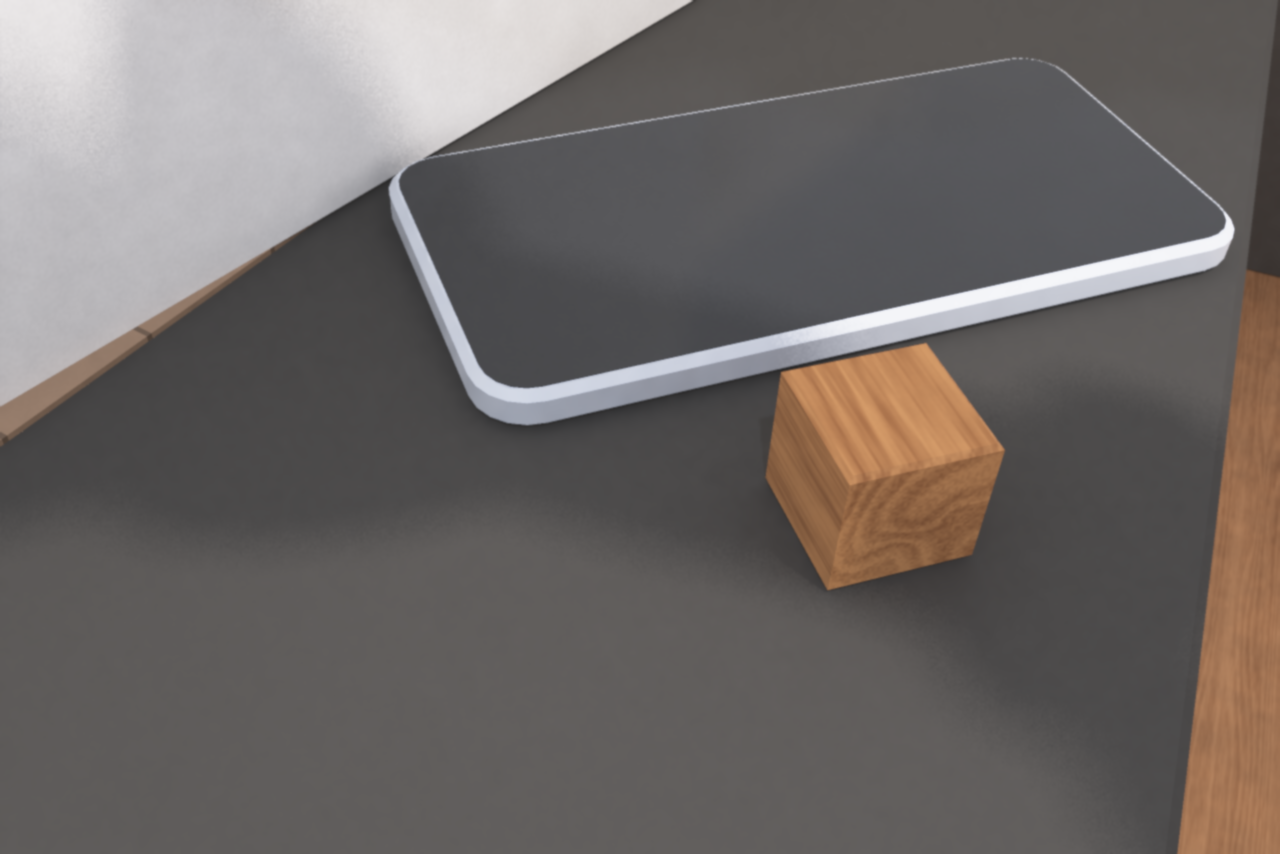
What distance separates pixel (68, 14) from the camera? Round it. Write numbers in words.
Twenty-one centimetres
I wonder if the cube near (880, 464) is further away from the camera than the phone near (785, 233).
No
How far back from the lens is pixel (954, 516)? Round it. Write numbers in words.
Twenty-one centimetres
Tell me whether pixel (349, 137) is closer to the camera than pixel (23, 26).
No
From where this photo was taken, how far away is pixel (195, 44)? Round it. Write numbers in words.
Twenty-three centimetres
